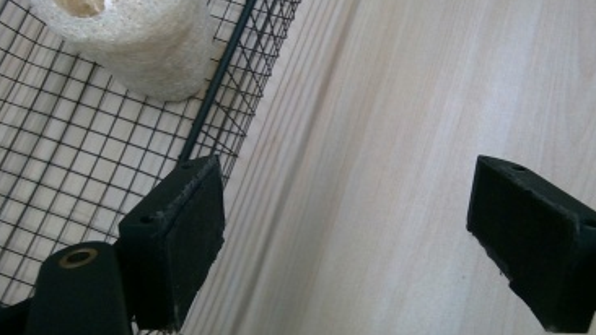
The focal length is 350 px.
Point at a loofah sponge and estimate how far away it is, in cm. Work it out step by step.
Location: (122, 5)
Endpoints: (52, 30), (209, 30)
Apparent span = 209 - 52 = 157 px
Real span ≈ 6.9 cm
Depth = focal length * real span / apparent span = 350 * 6.9 / 157 = 15.4 cm
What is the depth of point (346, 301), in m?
0.194
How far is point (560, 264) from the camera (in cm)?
6.8
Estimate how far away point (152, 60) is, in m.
0.163
